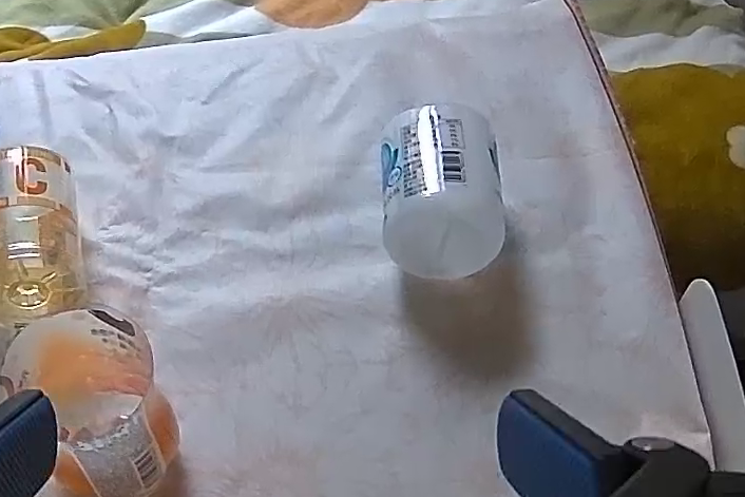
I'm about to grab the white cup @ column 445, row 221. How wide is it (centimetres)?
5.6

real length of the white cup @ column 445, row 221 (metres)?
0.087

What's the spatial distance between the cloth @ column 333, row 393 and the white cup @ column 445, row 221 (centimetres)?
9.6

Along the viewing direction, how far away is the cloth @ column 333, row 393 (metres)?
0.358

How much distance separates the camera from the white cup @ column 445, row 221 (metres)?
0.363

